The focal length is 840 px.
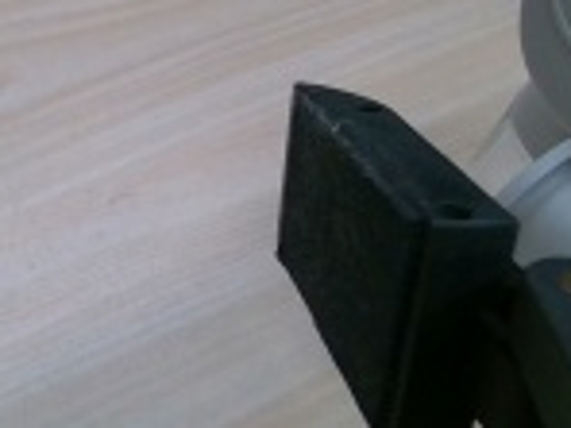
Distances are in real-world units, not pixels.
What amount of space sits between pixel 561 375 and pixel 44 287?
0.171m

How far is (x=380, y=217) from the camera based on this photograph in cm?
9.2

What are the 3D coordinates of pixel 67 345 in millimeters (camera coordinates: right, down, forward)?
(-56, 34, 214)

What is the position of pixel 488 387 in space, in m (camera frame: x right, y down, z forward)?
(0.018, 0.016, 0.087)

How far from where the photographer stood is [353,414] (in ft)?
0.754

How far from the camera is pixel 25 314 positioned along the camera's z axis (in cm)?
21.4

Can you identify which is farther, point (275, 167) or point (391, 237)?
point (275, 167)

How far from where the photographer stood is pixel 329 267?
0.106m

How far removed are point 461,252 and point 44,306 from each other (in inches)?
6.11

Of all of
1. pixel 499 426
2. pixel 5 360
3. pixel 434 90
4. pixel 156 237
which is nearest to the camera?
pixel 499 426

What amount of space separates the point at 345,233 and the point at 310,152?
1.6 centimetres

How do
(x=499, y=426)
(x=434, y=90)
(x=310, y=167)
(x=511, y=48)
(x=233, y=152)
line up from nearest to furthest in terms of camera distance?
(x=499, y=426), (x=310, y=167), (x=233, y=152), (x=434, y=90), (x=511, y=48)

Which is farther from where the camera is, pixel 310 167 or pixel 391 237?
pixel 310 167

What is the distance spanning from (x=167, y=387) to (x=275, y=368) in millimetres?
31

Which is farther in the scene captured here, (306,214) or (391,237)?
(306,214)

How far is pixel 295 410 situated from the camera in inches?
8.85

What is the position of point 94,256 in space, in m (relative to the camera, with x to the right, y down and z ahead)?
(-0.053, 0.012, 0.233)

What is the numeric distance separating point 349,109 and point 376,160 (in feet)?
0.051

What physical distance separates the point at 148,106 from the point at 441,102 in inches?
4.32

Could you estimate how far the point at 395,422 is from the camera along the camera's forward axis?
0.094m

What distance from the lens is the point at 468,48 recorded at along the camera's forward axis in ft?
1.138

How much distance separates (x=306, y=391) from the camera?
0.753 feet

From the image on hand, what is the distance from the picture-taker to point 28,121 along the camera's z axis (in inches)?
10.04
